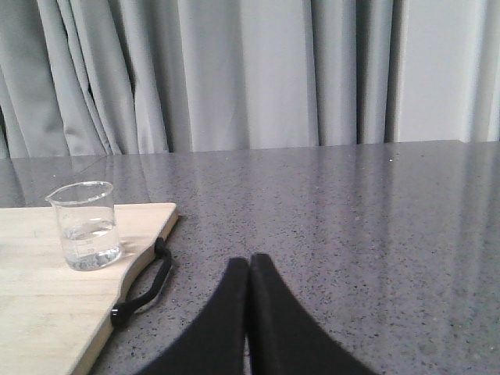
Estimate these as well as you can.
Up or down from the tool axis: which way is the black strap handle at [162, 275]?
down
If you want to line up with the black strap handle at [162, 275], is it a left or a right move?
left
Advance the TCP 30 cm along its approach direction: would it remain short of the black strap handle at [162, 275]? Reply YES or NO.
NO
